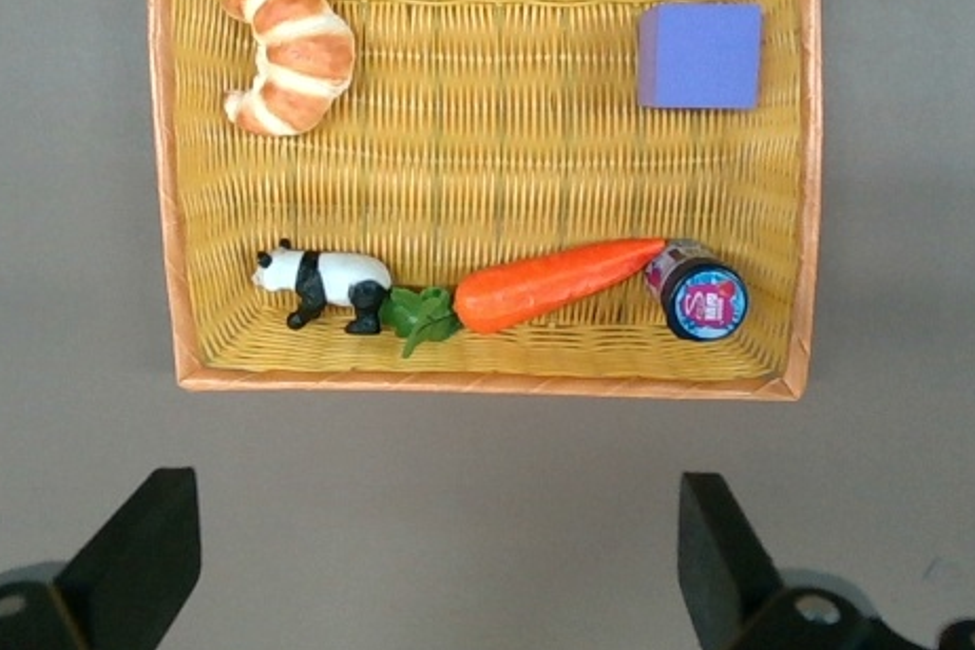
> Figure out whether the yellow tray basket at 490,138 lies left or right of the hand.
Right, no doubt.
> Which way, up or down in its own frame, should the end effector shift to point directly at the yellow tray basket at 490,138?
Move the gripper up.
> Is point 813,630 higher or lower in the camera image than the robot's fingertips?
Point 813,630 is lower in the camera image.
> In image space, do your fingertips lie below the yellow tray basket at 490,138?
Yes.
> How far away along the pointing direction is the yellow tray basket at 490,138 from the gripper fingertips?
Close to 39.1 centimetres.
